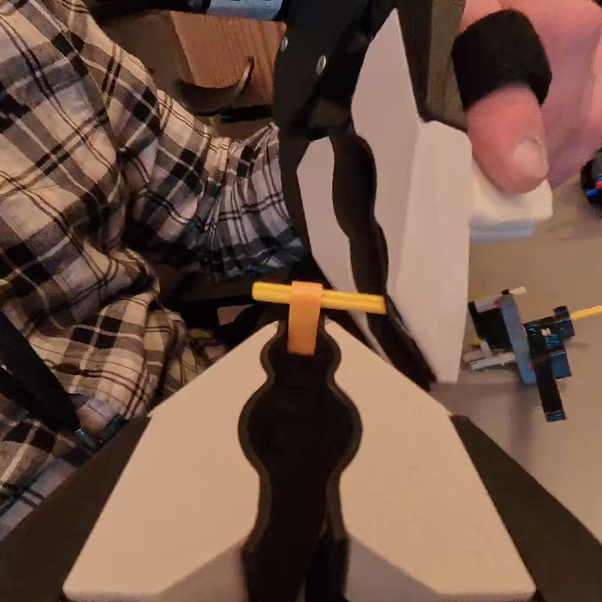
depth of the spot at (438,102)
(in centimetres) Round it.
Looks like 13 centimetres.

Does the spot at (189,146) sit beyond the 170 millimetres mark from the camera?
yes

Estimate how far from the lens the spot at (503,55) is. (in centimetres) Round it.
Around 14 centimetres.

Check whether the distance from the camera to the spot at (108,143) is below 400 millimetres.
yes

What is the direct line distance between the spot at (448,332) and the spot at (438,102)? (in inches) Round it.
I'd say 2 inches.

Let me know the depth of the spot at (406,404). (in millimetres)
95 millimetres, roughly.

